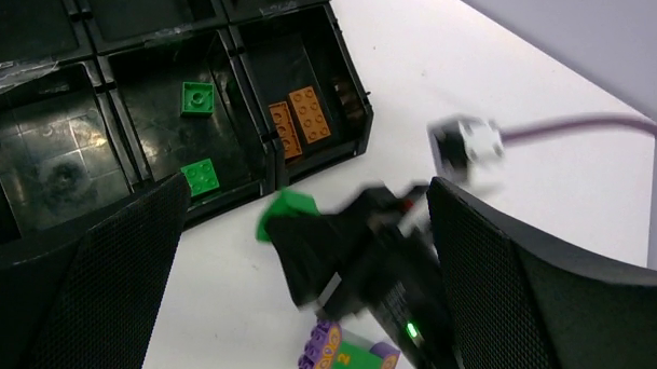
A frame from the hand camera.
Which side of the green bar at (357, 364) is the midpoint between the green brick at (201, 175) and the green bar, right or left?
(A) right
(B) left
B
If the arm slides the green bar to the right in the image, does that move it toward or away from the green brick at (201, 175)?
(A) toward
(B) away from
B
